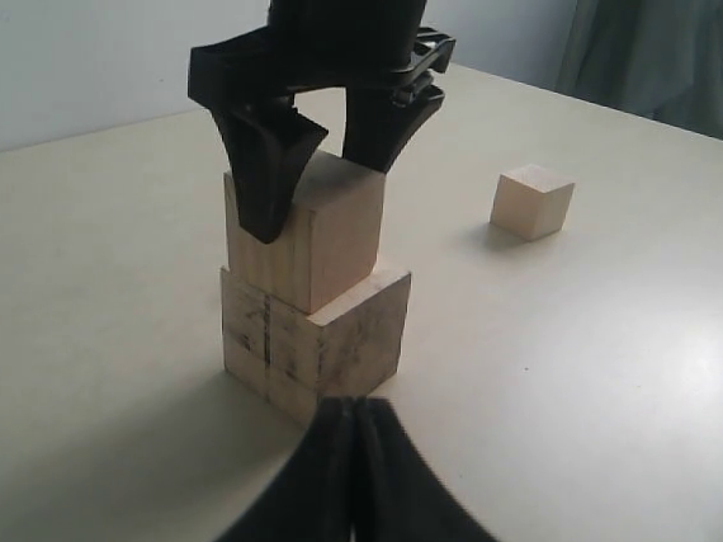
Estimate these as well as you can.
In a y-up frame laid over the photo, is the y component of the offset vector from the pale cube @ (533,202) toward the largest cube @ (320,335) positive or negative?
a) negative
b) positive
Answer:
a
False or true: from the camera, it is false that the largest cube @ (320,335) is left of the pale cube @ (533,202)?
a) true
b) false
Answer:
b
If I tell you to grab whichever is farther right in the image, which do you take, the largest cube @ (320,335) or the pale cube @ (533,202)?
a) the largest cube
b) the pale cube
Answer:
b
